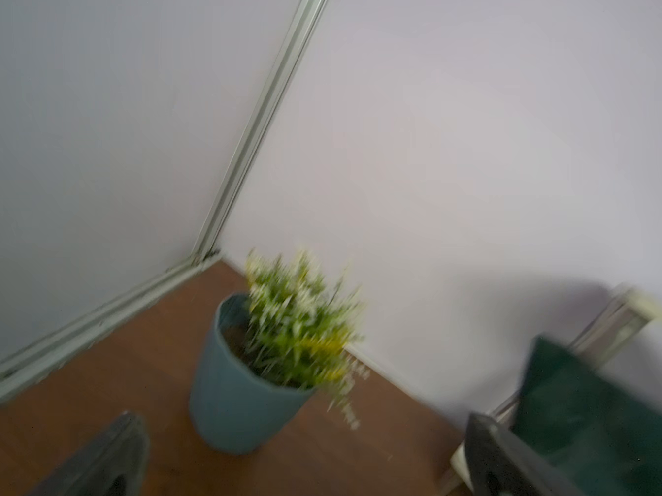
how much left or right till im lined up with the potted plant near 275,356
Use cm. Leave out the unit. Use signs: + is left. +2.3
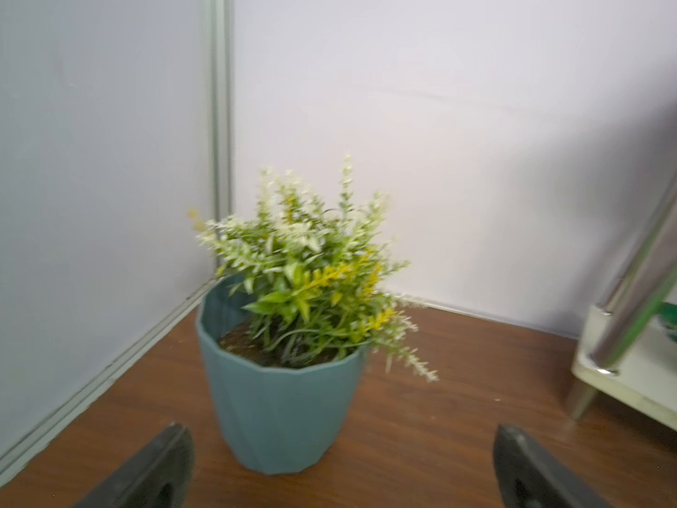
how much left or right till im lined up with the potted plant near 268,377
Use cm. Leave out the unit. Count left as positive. +4.3
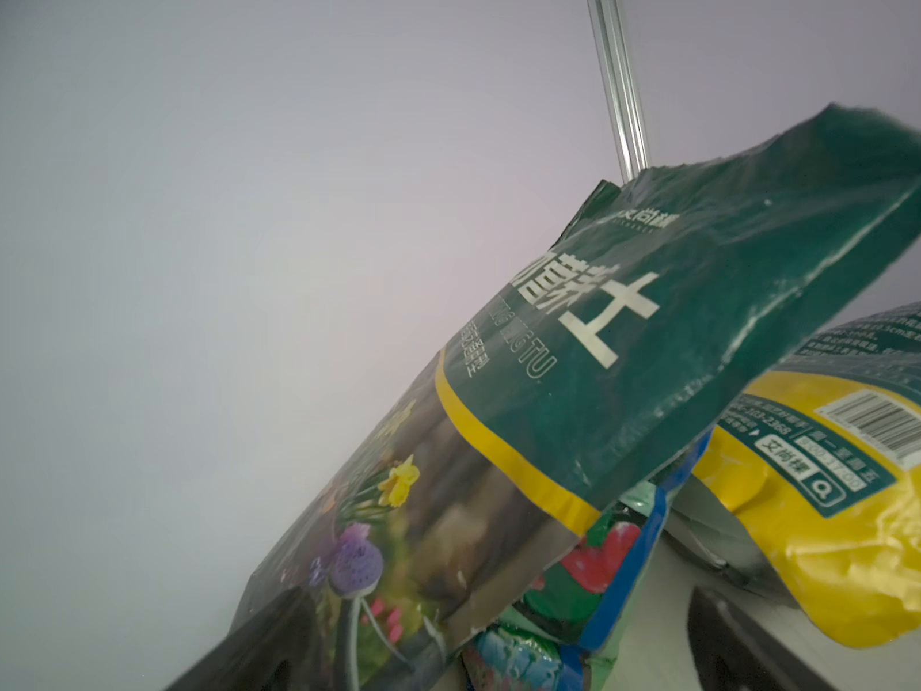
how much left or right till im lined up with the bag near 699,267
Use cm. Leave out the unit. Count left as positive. -5.7
